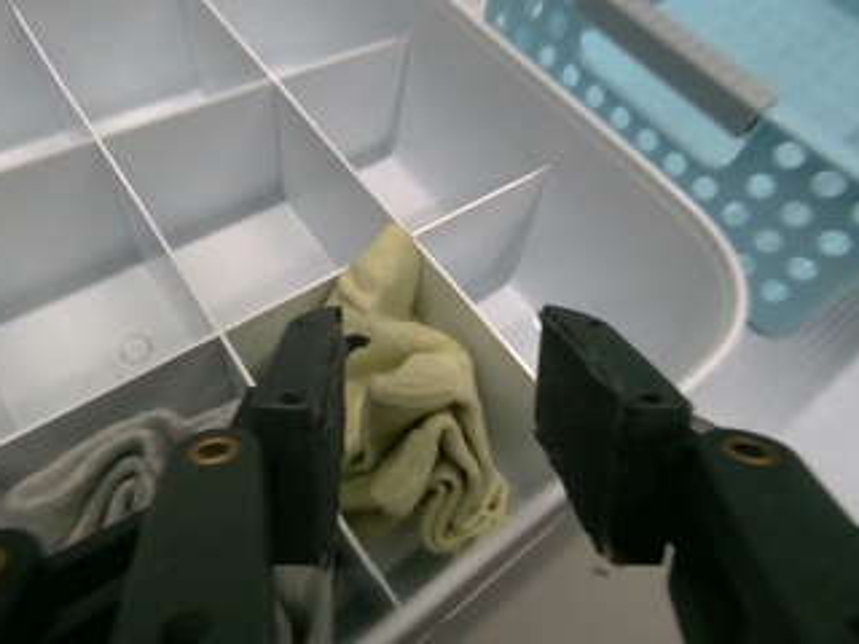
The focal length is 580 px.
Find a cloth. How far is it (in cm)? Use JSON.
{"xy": [417, 454], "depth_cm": 12.0}
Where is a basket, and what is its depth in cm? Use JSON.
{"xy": [774, 97], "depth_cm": 18.2}
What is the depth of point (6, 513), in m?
0.127
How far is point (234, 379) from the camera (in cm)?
15.7
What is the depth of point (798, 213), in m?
0.198
